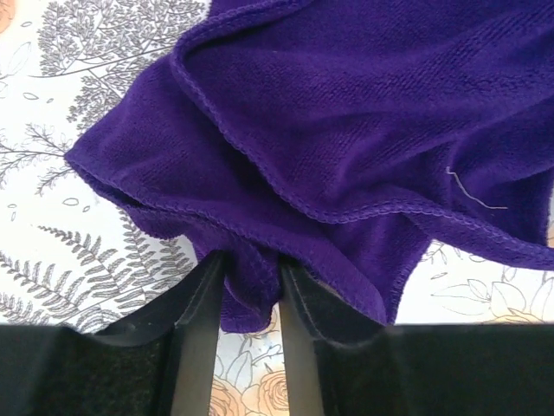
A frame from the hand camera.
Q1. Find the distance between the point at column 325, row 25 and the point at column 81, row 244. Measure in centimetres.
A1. About 15.4 cm.

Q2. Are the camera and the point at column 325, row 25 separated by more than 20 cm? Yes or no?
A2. no

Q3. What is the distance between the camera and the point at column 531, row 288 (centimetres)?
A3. 17.3 cm or so.

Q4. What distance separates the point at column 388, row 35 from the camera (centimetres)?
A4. Estimated at 13.4 cm.

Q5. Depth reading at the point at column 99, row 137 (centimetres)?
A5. It's 14.1 cm away.

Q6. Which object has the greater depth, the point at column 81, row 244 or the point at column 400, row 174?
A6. I'd go with the point at column 81, row 244.

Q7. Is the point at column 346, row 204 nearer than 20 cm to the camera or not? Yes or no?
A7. yes

